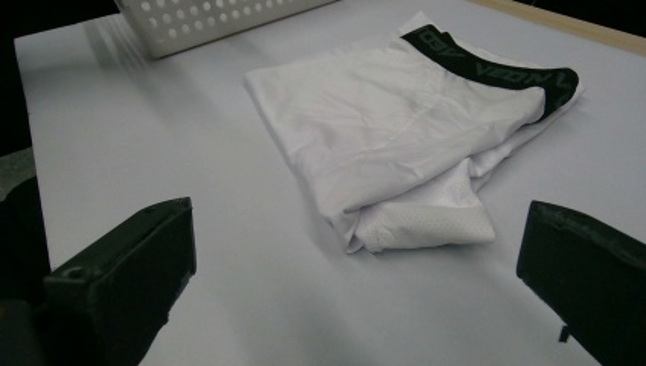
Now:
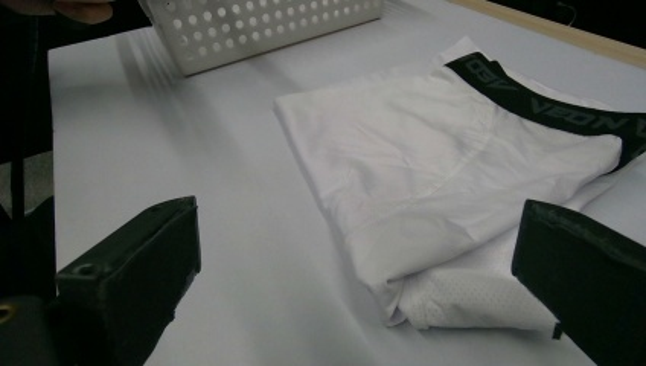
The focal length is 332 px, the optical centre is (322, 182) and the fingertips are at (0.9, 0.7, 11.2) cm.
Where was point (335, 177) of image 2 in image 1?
[301, 137]
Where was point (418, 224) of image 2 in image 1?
[372, 168]
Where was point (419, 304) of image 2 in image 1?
[373, 230]
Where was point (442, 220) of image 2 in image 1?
[393, 164]
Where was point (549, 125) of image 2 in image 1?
[489, 84]
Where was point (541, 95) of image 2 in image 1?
[485, 59]
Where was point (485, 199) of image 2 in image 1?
[431, 146]
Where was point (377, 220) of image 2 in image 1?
[337, 167]
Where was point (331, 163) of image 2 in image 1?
[297, 127]
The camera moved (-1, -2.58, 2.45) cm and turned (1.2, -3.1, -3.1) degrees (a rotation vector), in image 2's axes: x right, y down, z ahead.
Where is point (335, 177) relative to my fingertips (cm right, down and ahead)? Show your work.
Same point in image 1: (301, 137)
Lens distortion: small
Corrected for the turn = (301, 137) rotated by (-1.2, 3.1, 3.1) degrees = (321, 144)
Parallax in y = 144 - 177 = -33 px
Pixels from centre = 144 - 182 = -38 px
Depth = (focal length * move down - pixels from centre * move ahead) / parallax = (332 * (-2.58) - (-38) * 2.45) / (-33) = (-856.56 - (-93.1)) / (-33) = -763.46 / (-33) = 23.1 cm
Right of the camera = (x - centre x) * depth / focal length = (335 - 322) * 23.1 / 332 = 0.9 cm
Down from the camera = (y - centre y) * depth / focal length = (177 - 182) * 23.1 / 332 = -0.3 cm
Offset = (right, down, depth) - fingertips = (0.9, -0.3, 23.1) - (0.9, 0.7, 11.2) = (0.0, -1.0, 11.9) cm
Would the fingertips close on that exact spot? no
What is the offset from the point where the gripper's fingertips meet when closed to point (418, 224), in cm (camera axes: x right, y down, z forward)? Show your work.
Same point in image 1: (372, 168)
Lens distortion: small
Corrected for the turn = (372, 168) rotated by (-1.2, 3.1, 3.1) degrees = (391, 178)
Parallax in y = 178 - 224 = -46 px
Pixels from centre = 178 - 182 = -4 px
Depth = (focal length * move down - pixels from centre * move ahead) / parallax = (332 * (-2.58) - (-4) * 2.45) / (-46) = (-856.56 - (-9.8)) / (-46) = -846.76 / (-46) = 18.4 cm
Right of the camera = (x - centre x) * depth / focal length = (418 - 322) * 18.4 / 332 = 5.3 cm
Down from the camera = (y - centre y) * depth / focal length = (224 - 182) * 18.4 / 332 = 2.3 cm
Offset = (right, down, depth) - fingertips = (5.3, 2.3, 18.4) - (0.9, 0.7, 11.2) = (4.4, 1.6, 7.2) cm
Would the fingertips close on that exact spot? no
